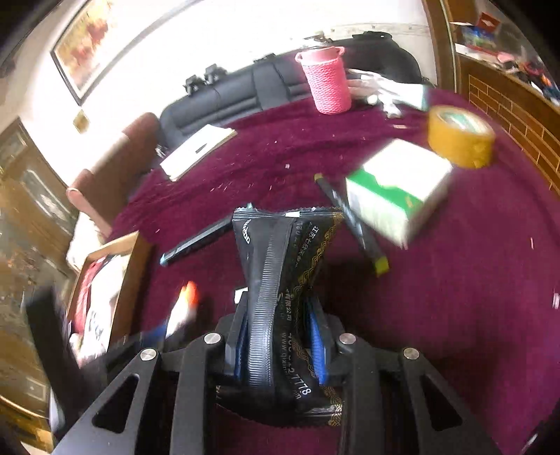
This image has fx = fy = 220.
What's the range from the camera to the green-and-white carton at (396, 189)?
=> approx. 6.6 in
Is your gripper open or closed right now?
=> Closed around a black packet
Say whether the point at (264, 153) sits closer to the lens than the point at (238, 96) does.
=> yes
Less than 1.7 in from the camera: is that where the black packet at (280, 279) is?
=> no
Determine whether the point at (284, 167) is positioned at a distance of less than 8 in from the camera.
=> no
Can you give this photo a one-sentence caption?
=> A gripper holds a shiny black packet above a purple-covered table scattered with pens, a carton, a roll of tape and a pink cup.
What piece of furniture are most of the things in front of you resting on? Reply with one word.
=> Table
